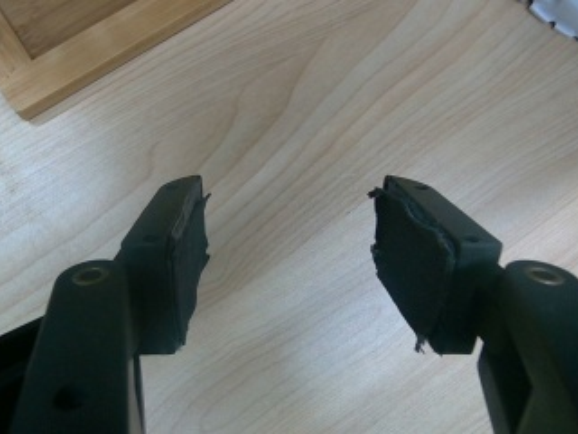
Looking at this photo, what's the depth of the table @ <289, 109>?
Answer: 208 millimeters
Guess how far the surface at <461, 389> is from the lens.
Answer: 200 millimeters
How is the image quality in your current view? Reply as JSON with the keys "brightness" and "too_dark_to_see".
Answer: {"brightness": "moderate", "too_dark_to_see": false}
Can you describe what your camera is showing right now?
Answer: I see a pale wood-grain surface from above, with my two dark gripper fingers open and nothing between them. Part of a wooden item with a raised edge is in the top left corner, and a small piece of something whitish is cut off at the top right.
From the camera, how far is the surface at <9, 37>?
Answer: 185 millimeters
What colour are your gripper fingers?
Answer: Black or very dark grey.
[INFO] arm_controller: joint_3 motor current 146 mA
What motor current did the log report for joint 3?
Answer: The log reported a motor current of 146 mA for joint 3.
